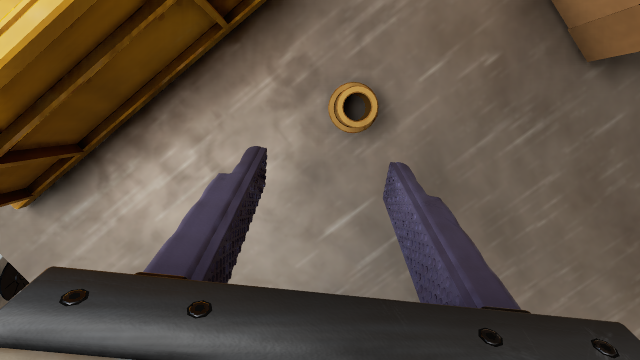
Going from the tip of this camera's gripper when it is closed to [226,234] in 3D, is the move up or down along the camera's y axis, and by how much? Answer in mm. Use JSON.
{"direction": "down", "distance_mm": 22}

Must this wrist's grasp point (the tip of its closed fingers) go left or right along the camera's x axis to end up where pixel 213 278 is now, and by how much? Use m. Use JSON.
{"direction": "left", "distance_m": 0.035}

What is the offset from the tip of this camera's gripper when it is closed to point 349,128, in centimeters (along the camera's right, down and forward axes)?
(2.0, -3.7, 7.4)

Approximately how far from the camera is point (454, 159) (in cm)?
29.2

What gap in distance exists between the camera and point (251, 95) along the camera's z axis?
0.924ft

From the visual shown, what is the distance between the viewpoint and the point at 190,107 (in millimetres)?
283

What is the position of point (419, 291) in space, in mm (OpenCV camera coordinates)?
(37, 41, 131)

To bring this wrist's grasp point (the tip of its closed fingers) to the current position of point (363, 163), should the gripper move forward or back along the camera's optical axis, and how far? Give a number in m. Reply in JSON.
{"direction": "forward", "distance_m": 0.084}

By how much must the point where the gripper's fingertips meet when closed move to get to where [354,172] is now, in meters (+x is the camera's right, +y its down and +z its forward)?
(0.025, -0.002, 0.085)

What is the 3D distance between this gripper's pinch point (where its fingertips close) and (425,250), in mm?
91

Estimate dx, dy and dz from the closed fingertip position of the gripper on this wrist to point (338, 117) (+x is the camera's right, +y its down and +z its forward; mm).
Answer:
(10, -42, 52)

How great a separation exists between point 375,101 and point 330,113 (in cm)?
4.3

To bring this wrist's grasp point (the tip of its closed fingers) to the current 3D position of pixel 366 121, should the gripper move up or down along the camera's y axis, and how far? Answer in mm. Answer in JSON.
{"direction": "up", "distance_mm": 38}

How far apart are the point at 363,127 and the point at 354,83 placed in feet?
0.11

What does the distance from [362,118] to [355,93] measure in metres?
0.02

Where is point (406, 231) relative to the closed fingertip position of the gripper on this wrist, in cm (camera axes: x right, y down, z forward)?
(3.4, 2.6, -5.3)

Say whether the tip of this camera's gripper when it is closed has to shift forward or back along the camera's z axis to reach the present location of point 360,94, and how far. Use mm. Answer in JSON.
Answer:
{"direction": "forward", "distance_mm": 54}

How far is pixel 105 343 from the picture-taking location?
60mm

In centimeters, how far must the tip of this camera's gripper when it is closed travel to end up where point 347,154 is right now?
8.6

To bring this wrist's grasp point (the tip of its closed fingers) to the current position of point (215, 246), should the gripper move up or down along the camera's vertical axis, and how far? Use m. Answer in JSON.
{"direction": "down", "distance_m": 0.024}
